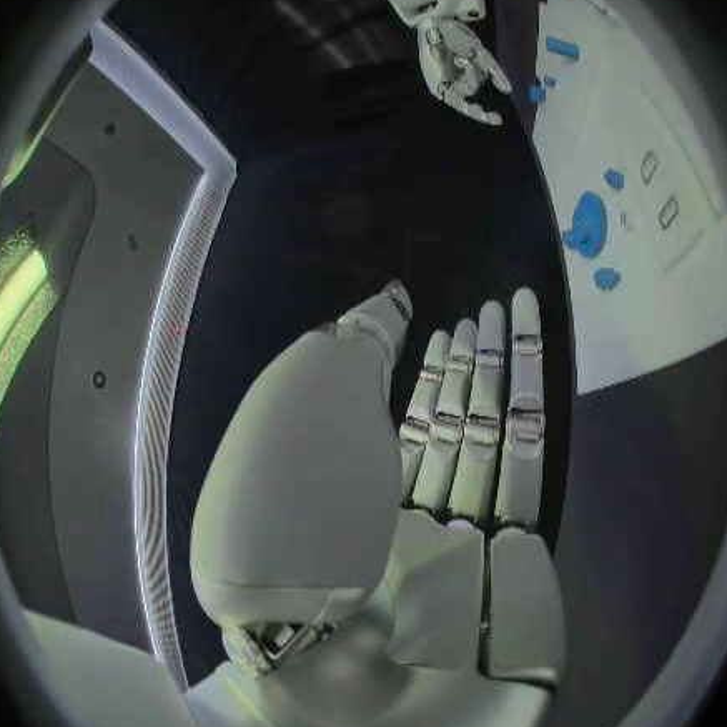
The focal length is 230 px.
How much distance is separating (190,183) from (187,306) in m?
0.766

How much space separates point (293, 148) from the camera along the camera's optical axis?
3.927 ft

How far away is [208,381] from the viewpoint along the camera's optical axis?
967mm

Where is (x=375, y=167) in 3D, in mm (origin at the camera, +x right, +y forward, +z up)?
(52, 918, 738)

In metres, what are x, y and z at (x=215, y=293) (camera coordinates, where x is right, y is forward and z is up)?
(-0.836, 1.105, 0.323)

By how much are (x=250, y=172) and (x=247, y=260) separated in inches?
30.85

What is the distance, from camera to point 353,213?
88.7 cm

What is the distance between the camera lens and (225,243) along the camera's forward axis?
119.7 cm

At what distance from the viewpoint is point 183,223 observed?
1159 mm

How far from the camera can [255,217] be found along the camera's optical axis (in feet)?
3.741

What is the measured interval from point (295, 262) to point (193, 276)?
0.856 meters

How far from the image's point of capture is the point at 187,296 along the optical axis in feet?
3.797

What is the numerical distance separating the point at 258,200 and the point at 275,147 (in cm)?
47.8

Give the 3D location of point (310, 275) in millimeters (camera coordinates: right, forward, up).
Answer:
(-216, 886, 288)

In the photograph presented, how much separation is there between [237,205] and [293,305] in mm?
977

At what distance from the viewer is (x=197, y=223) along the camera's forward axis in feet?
4.030

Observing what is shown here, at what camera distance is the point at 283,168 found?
1.169 metres

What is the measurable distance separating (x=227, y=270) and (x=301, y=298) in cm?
62.0
